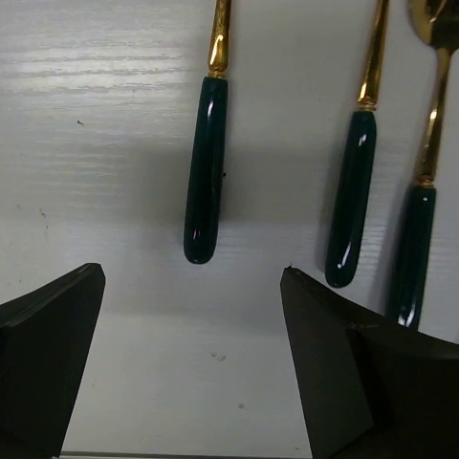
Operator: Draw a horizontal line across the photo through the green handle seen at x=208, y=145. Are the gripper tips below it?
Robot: yes
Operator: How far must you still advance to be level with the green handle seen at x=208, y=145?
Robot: 1.9 inches
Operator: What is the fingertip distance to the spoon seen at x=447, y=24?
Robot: 5.3 inches
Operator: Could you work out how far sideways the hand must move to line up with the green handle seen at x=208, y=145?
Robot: right by 0.3 inches
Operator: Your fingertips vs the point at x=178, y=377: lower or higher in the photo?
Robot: higher
